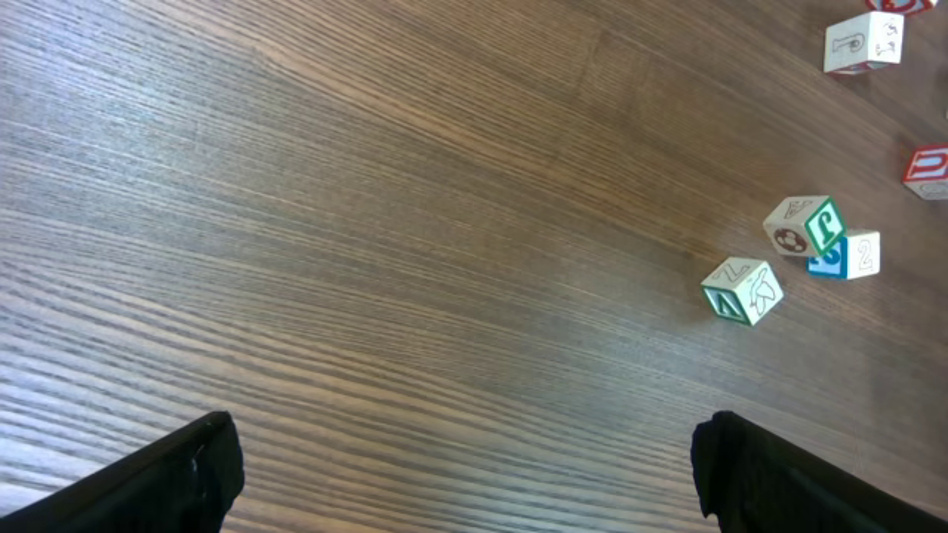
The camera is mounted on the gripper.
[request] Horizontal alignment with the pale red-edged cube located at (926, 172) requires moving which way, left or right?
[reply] Right.
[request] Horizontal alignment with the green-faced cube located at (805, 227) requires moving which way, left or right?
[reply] Right.
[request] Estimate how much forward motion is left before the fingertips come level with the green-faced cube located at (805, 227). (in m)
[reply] 0.212 metres.
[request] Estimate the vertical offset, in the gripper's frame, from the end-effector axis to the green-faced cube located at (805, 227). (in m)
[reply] Down: 0.038 metres.
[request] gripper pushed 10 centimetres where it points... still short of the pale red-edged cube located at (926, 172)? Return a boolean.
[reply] True
